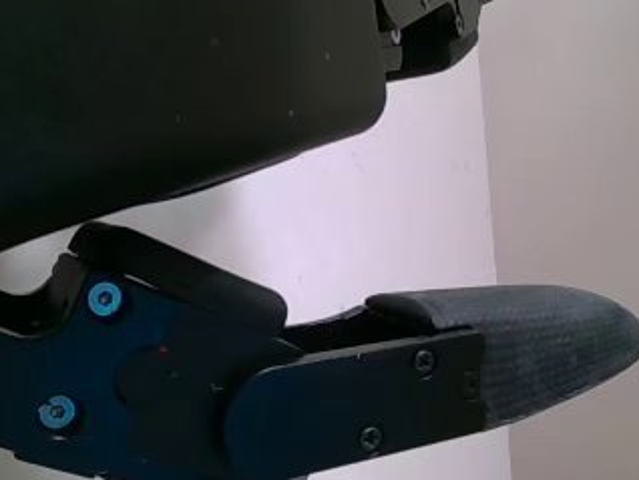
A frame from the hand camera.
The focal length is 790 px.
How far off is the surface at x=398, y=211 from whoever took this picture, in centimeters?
32.4 centimeters
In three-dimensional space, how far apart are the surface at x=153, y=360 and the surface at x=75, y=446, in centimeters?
1.2 centimeters
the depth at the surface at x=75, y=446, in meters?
0.077 meters
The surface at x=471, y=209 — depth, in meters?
0.412 meters
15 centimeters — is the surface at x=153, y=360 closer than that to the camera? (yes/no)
yes
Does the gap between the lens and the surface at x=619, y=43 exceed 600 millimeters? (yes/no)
no
